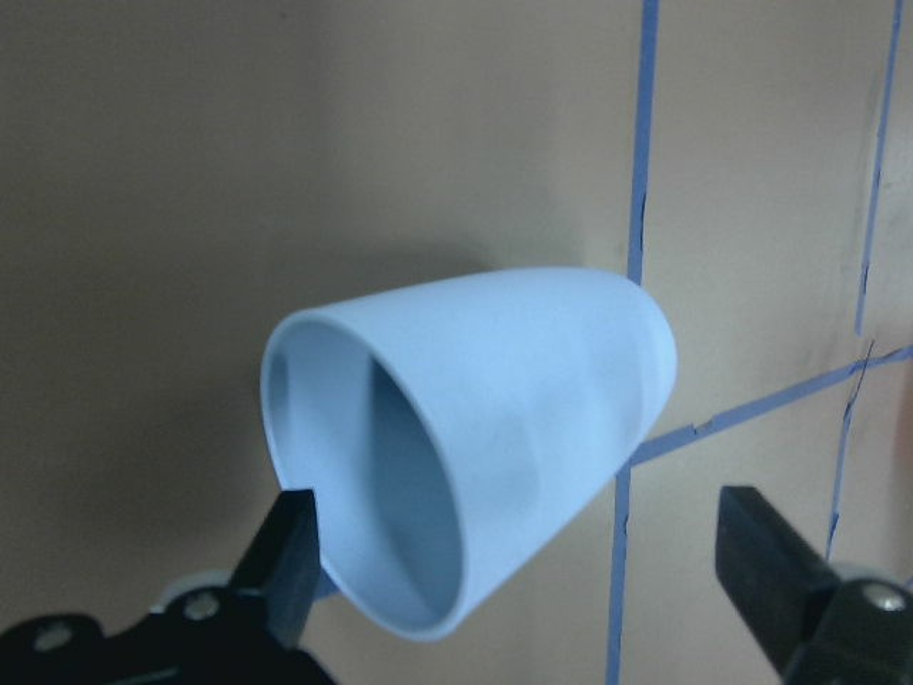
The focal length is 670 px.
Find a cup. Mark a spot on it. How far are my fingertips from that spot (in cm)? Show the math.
Where the fingertips would meet: at (516, 502), depth ≈ 15.9 cm
Cup: at (451, 414), depth ≈ 12.6 cm
Forward = object depth − fingertip depth = 12.6 − 15.9 = -3.3 cm
Right of the fingertips ≈ -1.5 cm
Down from the fingertips ≈ -2.5 cm
Distance = √(forward² + right² + down²) = √((-3.3)² + (-1.5)² + (-2.5)²) = 4.4 cm
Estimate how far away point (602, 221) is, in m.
0.253
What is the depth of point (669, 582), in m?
0.335
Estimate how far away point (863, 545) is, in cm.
51.7
